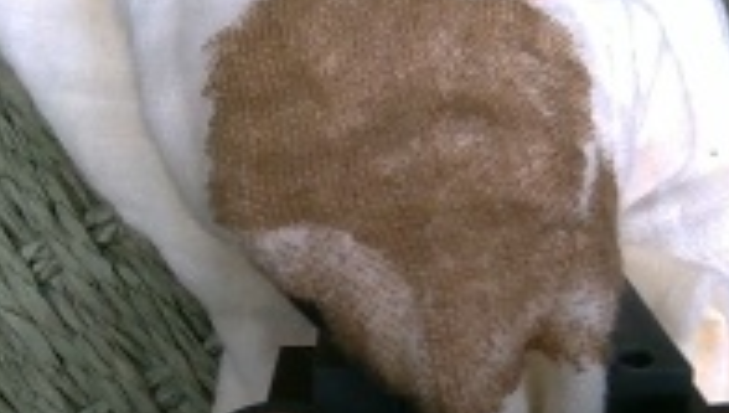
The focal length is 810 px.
Query: Camera-to-spot at (344,351) range? Answer in a sentence.
Result: The camera is 8.1 cm from the spot at (344,351).
Query: Camera-to-spot at (667,262) range? Answer in a sentence.
Result: The camera is 10.0 cm from the spot at (667,262).
Query: Camera-to-spot at (723,262) range? Answer in a sentence.
Result: The camera is 10.2 cm from the spot at (723,262).
